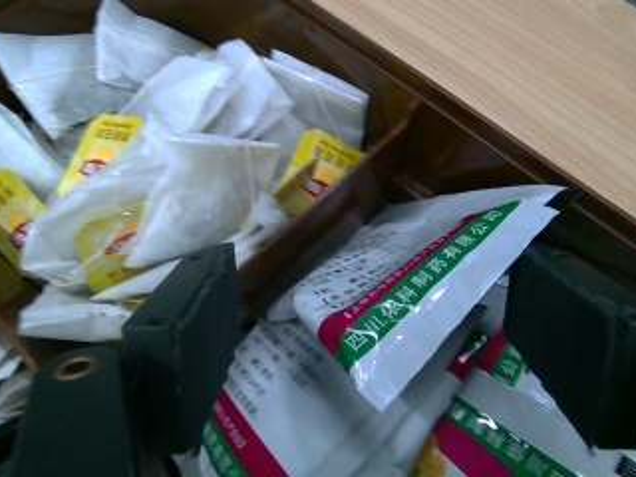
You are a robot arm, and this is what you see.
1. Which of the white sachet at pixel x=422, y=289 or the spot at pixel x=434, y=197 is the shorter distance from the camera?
white sachet at pixel x=422, y=289
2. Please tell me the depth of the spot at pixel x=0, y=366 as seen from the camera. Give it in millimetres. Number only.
121
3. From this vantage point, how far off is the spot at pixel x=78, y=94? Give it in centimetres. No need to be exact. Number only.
15
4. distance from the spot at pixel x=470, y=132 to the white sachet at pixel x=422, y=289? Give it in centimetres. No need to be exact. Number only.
5
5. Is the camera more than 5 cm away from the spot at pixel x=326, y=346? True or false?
True.
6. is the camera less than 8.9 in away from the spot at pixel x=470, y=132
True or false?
True.
